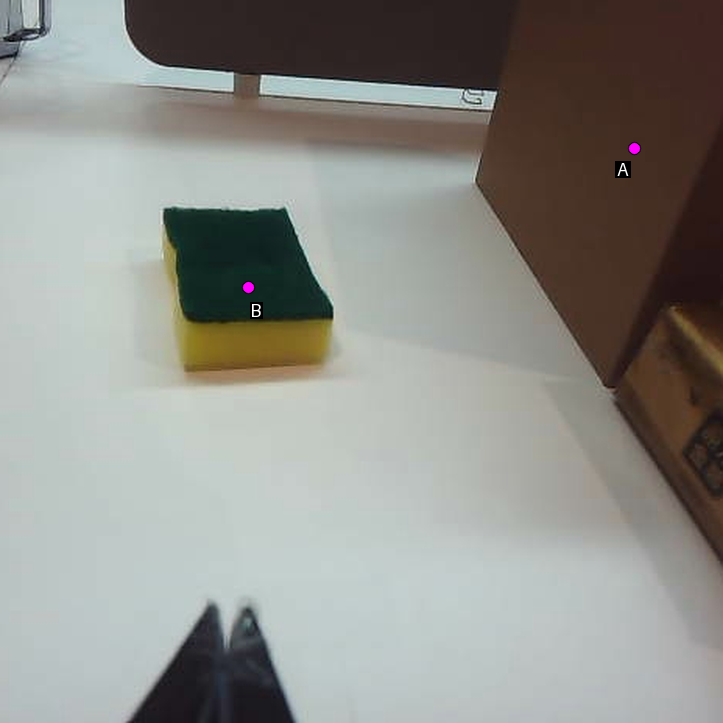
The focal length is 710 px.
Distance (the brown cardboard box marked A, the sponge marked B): 7.4 inches.
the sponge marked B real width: 2.7 inches.
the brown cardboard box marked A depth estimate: 12.8 inches.
